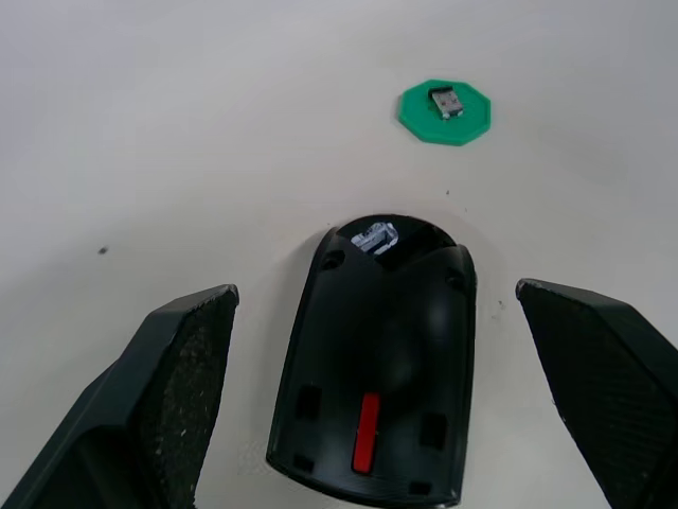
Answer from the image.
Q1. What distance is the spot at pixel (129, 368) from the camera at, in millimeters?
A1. 62

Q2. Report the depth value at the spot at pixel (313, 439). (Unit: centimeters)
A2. 11.7

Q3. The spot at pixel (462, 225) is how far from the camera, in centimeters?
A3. 17.3

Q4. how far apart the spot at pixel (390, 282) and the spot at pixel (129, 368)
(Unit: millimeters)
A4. 94

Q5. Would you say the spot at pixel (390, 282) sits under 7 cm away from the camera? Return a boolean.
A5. False

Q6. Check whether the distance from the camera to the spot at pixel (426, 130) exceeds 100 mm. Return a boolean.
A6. True

